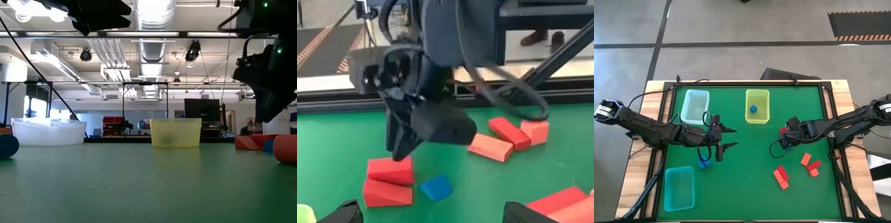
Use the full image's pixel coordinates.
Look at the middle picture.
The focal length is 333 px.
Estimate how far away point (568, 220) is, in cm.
35.0
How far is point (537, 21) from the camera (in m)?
0.826
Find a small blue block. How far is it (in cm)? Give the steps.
Position in the image: (433, 187)
Opposite edges: (425, 194), (450, 181)
Apparent size = √((450 − 425)² + (194 − 181)²) = 28 px
True size ≈ 3.9 cm
Depth = focal length × true size / apparent size = 333 × 3.9 / 28 = 46.4 cm
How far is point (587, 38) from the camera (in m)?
0.514
